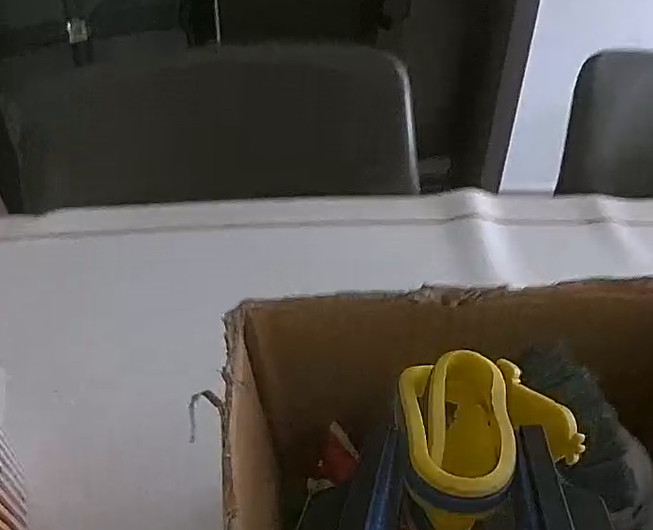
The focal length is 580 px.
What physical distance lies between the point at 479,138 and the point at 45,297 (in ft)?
4.319

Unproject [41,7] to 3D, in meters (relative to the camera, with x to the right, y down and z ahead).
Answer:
(-0.759, -0.648, 1.252)

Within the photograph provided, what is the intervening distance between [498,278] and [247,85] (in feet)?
0.870

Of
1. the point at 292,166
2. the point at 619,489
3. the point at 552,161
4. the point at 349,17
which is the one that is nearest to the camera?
the point at 619,489

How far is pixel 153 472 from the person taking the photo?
337 mm

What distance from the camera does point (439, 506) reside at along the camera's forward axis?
0.107 metres

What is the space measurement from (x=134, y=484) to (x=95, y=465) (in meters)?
0.032

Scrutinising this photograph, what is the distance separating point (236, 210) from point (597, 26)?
3.628ft

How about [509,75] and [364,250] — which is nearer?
[364,250]

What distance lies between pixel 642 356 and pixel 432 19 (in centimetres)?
138.1

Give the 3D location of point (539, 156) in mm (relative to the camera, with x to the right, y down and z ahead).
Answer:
(563, -299, 1467)

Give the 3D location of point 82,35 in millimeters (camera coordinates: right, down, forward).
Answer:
(-650, -580, 1316)

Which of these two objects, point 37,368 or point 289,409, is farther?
point 37,368

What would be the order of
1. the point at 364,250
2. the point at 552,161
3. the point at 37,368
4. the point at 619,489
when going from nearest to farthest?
the point at 619,489
the point at 37,368
the point at 364,250
the point at 552,161

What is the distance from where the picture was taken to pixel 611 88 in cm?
50.9

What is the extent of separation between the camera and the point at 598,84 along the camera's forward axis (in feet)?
1.664

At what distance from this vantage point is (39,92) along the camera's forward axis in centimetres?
47.4

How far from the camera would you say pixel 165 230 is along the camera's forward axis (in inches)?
19.39

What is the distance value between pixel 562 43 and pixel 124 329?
1.210 metres

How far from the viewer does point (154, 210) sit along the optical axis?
20.21 inches

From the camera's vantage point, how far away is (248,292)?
1.437 ft

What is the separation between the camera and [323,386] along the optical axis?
26.2 centimetres

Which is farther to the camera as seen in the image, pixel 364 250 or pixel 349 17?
pixel 349 17
